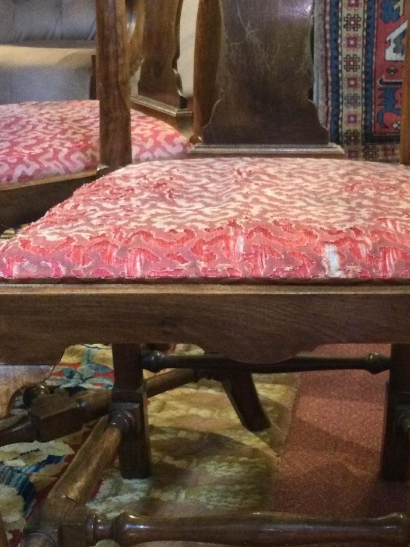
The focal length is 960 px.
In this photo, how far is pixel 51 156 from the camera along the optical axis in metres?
1.25

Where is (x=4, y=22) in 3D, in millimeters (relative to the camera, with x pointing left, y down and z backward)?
(681, -857, -3308)

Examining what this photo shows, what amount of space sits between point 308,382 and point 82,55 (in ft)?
4.49

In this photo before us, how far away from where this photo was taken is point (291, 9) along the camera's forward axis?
4.04 feet

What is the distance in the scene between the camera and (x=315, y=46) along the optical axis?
3149 millimetres

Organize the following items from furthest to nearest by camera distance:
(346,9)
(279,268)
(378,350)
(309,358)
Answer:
(346,9), (378,350), (309,358), (279,268)

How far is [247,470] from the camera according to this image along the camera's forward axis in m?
1.43

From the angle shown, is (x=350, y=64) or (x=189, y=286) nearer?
(x=189, y=286)

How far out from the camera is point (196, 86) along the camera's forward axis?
1.44m

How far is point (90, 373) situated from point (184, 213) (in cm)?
99

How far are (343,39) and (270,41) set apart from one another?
1986 millimetres

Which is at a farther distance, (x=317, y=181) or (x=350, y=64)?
(x=350, y=64)

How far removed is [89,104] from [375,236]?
0.80 meters

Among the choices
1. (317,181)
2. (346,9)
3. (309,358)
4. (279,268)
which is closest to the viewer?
(279,268)

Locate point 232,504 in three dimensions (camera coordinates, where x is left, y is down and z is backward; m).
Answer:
(-0.04, 0.32, -1.33)

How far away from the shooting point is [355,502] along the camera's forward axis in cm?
132

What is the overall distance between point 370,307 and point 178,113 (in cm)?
79

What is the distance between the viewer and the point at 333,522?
40.4 inches

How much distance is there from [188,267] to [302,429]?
0.80m

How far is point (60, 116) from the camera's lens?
139 cm

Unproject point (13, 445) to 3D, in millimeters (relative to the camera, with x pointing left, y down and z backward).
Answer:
(307, 276, -1563)

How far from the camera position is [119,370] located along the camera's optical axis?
52.0 inches

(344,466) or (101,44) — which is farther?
(344,466)
